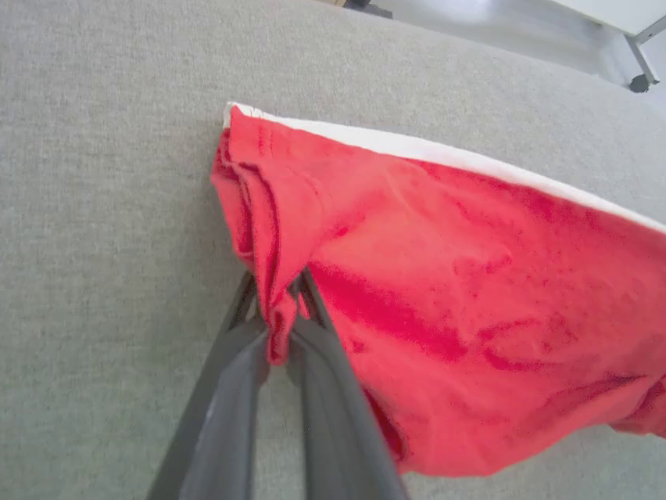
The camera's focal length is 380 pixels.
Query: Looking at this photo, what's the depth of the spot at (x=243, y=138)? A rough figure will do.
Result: Looks like 0.17 m.
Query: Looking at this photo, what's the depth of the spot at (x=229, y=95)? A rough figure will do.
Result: Looks like 0.20 m.
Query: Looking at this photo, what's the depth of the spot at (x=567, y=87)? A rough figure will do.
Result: Looks like 0.41 m.
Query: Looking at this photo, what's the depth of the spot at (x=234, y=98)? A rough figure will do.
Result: Looks like 0.20 m.
